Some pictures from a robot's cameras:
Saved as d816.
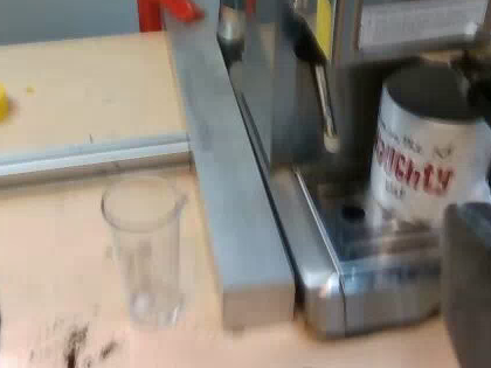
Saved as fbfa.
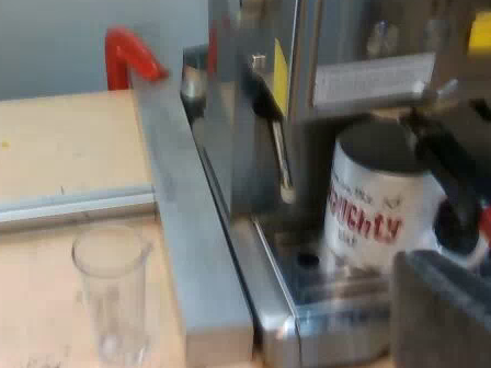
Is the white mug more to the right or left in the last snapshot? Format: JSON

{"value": "right"}

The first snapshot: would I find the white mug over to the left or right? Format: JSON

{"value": "right"}

